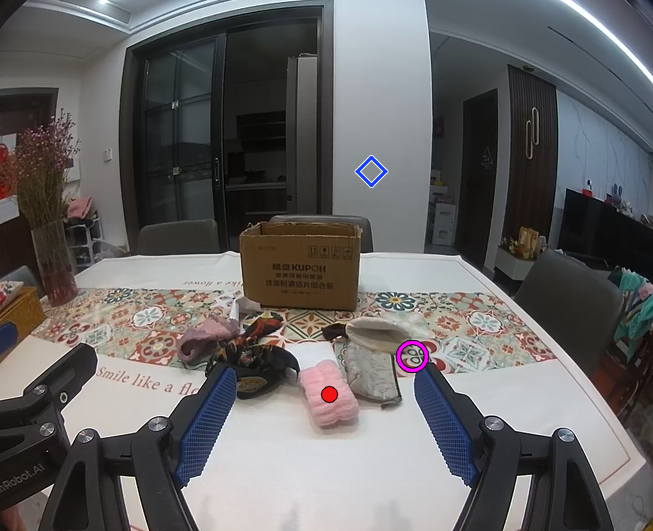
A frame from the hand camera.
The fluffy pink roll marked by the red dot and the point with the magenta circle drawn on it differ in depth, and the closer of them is the fluffy pink roll marked by the red dot.
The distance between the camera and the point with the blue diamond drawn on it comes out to one hundred fifty-nine centimetres.
